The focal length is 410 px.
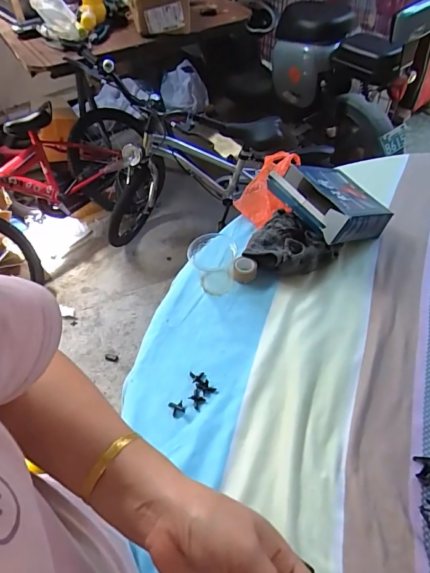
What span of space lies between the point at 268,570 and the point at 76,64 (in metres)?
1.56

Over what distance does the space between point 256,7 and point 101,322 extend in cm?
207.2

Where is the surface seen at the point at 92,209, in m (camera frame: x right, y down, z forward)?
(-0.625, -0.390, 2.059)

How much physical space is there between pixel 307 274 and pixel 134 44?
4.399ft

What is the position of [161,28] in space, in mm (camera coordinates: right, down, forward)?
(-199, -967, 1516)

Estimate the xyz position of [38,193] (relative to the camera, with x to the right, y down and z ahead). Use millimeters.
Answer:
(-775, -407, 1779)

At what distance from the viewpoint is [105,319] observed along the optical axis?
168.3 cm

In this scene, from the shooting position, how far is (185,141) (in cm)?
154.3

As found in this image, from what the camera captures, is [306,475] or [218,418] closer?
[306,475]

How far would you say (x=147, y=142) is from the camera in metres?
1.58

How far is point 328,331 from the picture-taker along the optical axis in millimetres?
578

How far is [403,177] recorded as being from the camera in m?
0.80

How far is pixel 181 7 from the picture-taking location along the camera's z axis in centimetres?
147.8

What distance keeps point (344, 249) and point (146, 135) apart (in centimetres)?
111.4

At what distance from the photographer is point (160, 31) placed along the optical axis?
1527mm

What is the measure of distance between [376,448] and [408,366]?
5.02 inches

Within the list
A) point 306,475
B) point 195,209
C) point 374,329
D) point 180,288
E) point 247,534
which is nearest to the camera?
point 247,534

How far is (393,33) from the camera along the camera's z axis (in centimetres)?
150.5

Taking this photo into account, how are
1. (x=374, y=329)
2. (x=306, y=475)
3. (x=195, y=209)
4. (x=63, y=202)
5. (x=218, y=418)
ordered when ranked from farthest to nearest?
(x=195, y=209), (x=63, y=202), (x=374, y=329), (x=218, y=418), (x=306, y=475)

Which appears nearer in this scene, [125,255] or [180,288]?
[180,288]

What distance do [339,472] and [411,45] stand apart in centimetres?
180.4

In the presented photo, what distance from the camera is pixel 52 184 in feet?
6.04

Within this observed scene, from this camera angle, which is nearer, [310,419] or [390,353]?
[310,419]
